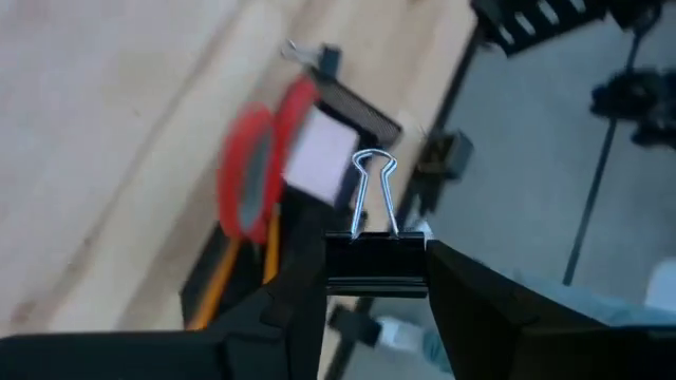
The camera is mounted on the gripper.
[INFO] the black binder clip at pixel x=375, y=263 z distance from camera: 9.9 cm.
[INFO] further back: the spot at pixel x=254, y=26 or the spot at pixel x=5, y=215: The spot at pixel x=254, y=26.
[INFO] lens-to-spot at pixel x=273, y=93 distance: 29.8 cm.
